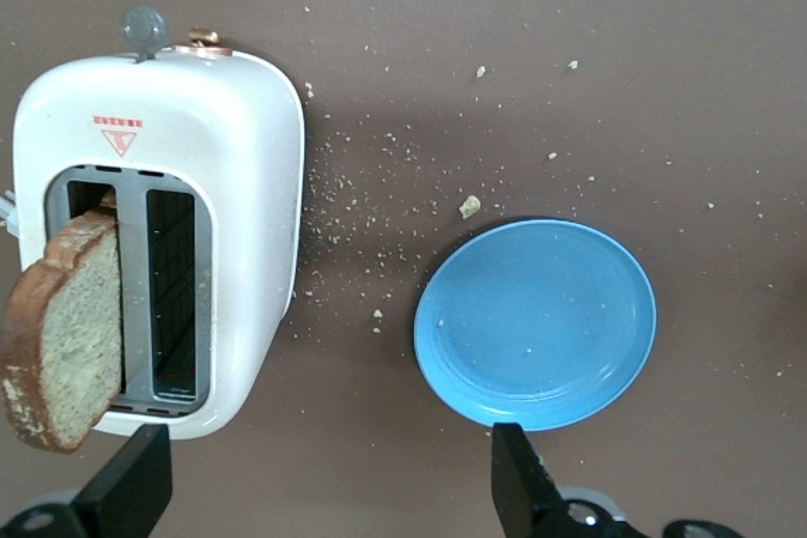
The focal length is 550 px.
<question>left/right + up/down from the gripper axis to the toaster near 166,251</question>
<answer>10.4 cm left and 3.7 cm up.</answer>
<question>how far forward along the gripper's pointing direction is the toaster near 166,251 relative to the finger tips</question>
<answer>14.7 cm.</answer>
